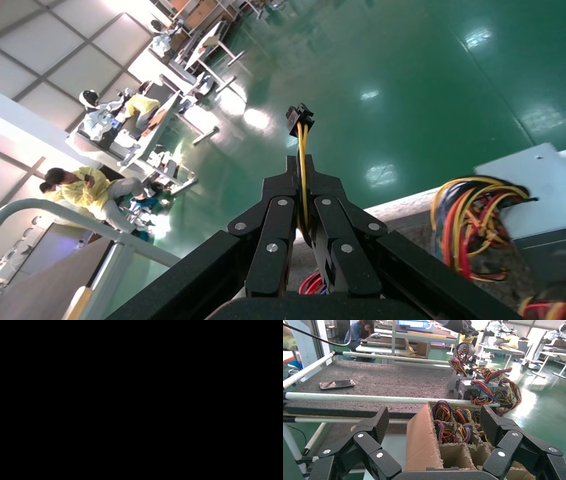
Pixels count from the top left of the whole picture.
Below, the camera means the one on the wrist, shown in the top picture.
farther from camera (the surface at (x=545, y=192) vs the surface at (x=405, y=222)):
The surface at (x=405, y=222).
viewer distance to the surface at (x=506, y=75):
1.558 m.
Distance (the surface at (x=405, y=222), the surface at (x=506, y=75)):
1.621 m.
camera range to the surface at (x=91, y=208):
3.689 m.
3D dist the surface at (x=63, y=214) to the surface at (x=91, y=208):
3.607 m.
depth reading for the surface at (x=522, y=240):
0.252 m.
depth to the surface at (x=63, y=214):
0.683 m.
